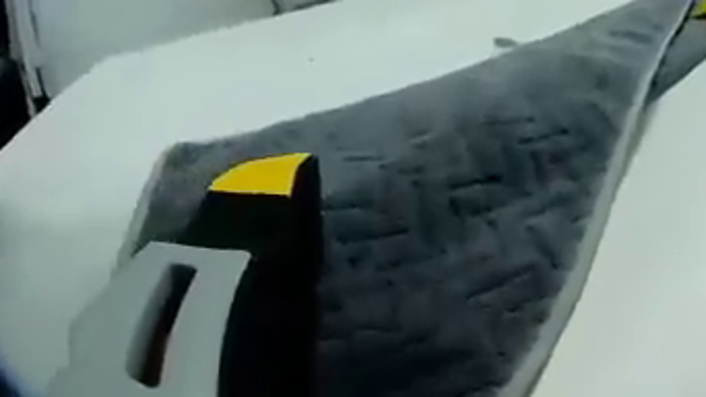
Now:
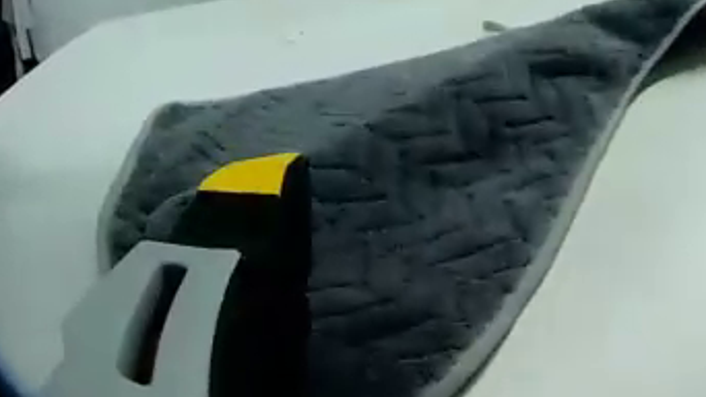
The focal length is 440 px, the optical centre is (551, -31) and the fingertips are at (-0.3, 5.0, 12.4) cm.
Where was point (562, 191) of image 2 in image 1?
[586, 212]
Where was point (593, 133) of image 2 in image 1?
[611, 146]
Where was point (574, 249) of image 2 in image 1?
[602, 267]
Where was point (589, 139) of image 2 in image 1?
[607, 153]
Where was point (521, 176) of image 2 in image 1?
[542, 200]
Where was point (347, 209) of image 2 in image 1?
[368, 247]
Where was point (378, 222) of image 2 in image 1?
[401, 257]
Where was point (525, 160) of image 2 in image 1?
[545, 182]
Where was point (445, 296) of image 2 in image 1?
[479, 332]
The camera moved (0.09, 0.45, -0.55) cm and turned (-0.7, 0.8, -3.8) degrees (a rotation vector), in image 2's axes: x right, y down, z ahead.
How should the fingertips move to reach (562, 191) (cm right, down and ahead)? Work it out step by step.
In image 1: (586, 212)
Lens distortion: too large to triangulate
Estimated depth ≈ 17.1 cm
Right of the camera ≈ 0.5 cm
Down from the camera ≈ 9.5 cm
From the fingertips = (right, down, depth) − fingertips = (0.5, 9.5, 17.1) − (-0.3, 5.0, 12.4) = (0.8, 4.5, 4.7) cm
Would the fingertips close on that exact spot? no
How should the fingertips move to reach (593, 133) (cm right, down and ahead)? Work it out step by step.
In image 1: (611, 146)
Lens distortion: too large to triangulate
Estimated depth ≈ 21.3 cm
Right of the camera ≈ 2.1 cm
Down from the camera ≈ 8.4 cm
From the fingertips = (right, down, depth) − fingertips = (2.1, 8.4, 21.3) − (-0.3, 5.0, 12.4) = (2.4, 3.4, 8.9) cm
Would the fingertips close on that exact spot? no
